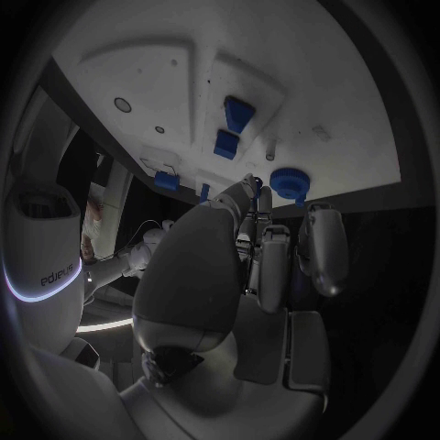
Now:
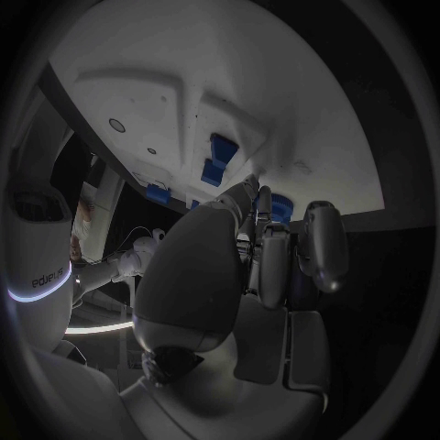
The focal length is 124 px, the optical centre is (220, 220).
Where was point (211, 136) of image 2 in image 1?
[225, 100]
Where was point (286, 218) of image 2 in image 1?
[302, 196]
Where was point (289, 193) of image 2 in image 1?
[305, 166]
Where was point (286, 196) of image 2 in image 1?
[302, 170]
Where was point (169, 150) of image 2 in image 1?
[178, 126]
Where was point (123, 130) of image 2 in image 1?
[129, 109]
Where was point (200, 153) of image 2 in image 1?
[212, 124]
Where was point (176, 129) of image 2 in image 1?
[187, 98]
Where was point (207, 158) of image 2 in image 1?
[220, 128]
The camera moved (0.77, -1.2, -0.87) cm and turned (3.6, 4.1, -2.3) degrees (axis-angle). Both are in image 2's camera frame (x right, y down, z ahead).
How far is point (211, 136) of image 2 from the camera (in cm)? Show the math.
Match in image 1: (225, 100)
Lens distortion: too large to triangulate
Estimated depth ≈ 8.5 cm
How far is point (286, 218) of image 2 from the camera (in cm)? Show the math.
Match in image 1: (302, 196)
Lens distortion: too large to triangulate
Estimated depth ≈ 17.3 cm
